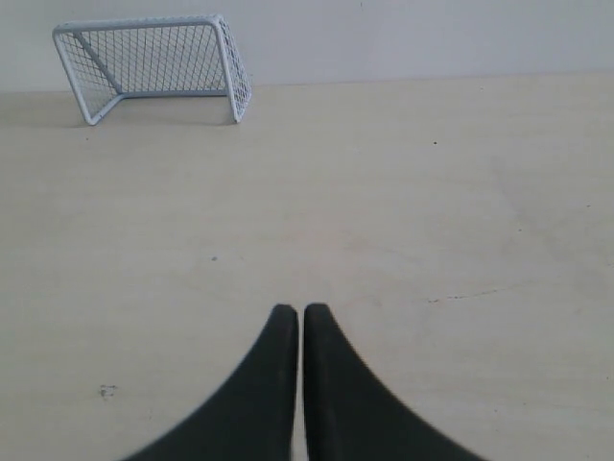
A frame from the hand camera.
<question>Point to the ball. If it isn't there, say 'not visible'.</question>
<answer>not visible</answer>
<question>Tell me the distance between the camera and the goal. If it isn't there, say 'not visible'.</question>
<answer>65.7 centimeters</answer>
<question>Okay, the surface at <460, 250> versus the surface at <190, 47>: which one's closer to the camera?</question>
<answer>The surface at <460, 250></answer>
